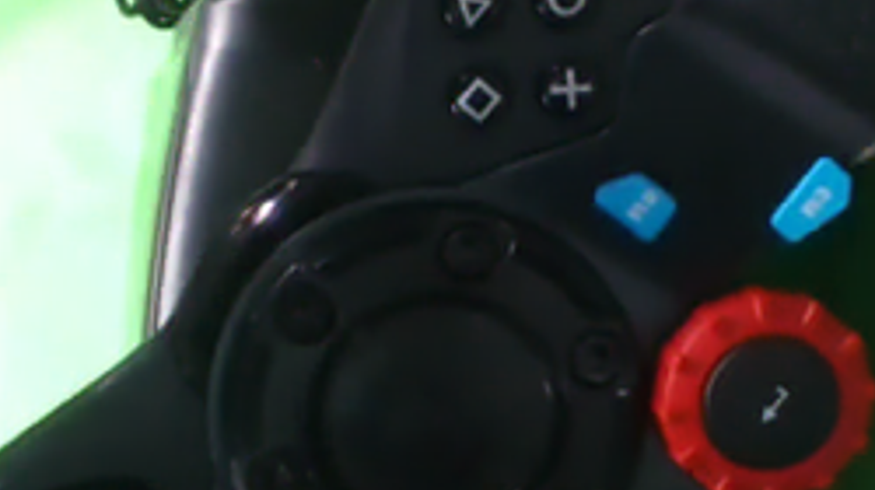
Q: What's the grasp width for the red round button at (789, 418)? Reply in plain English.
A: Approximately 3.6cm.
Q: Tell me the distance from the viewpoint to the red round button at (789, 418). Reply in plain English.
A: I'd estimate 26.0cm.
